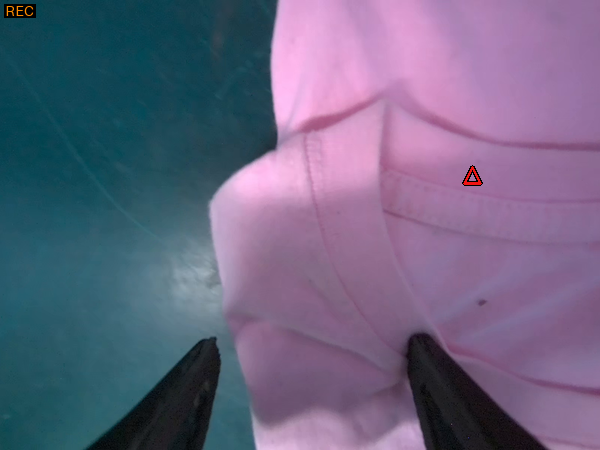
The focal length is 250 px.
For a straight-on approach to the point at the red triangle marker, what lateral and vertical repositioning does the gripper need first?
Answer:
Approximately 54 mm right and 63 mm up.
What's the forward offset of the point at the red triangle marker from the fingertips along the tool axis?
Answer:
Roughly 17 mm.
